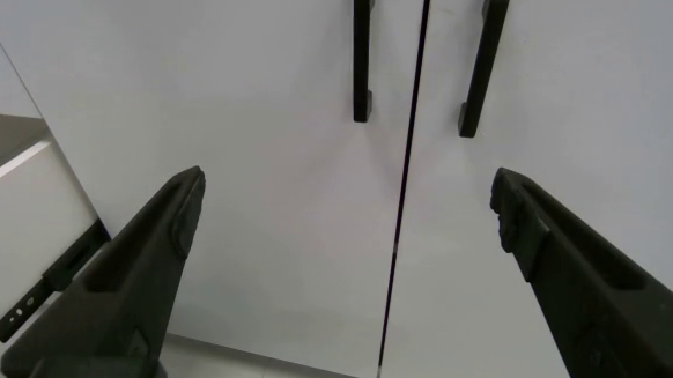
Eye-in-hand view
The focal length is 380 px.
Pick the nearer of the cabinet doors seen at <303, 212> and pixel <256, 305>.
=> The cabinet doors seen at <303, 212> sits closer.
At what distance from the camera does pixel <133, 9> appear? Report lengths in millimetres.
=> Around 286 mm.
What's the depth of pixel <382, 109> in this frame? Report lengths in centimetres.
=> Approximately 29.7 cm.
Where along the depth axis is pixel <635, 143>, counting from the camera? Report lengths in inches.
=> Roughly 10.9 in from the viewpoint.
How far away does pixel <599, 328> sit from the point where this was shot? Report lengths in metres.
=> I'd say 0.077 m.
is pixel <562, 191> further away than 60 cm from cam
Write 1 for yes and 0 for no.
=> 0
